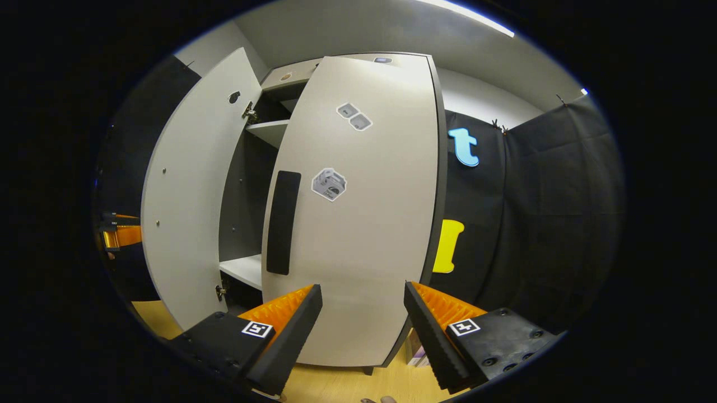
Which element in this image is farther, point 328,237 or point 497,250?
point 497,250

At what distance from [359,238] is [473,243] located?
819 millimetres

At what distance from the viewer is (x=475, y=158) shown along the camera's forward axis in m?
0.80

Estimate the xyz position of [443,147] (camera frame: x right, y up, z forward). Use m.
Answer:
(0.143, 0.113, 0.265)

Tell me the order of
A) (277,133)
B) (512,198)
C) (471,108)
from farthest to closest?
(471,108) → (512,198) → (277,133)

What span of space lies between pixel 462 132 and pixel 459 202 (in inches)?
18.42

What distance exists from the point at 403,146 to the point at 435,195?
0.10 m

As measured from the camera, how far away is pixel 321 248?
0.883ft

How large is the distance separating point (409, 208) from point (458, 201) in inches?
28.03

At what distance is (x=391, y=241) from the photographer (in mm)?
262

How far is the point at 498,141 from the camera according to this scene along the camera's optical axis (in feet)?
2.54

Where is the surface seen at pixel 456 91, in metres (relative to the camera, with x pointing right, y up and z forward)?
(0.729, 0.972, 0.919)

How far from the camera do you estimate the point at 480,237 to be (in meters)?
0.78

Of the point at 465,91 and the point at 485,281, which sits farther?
the point at 465,91

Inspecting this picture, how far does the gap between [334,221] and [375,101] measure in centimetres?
25.9

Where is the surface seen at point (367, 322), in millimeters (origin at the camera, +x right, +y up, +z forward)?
(14, -236, 255)

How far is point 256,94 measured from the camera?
36.5 centimetres

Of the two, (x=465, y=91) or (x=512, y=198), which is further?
(x=465, y=91)

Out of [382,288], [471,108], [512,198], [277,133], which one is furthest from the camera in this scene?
[471,108]

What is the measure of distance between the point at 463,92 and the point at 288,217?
4.893ft

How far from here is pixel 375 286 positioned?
0.850 feet

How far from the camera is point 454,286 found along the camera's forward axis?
2.611 ft

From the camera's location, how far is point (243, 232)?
1.494ft
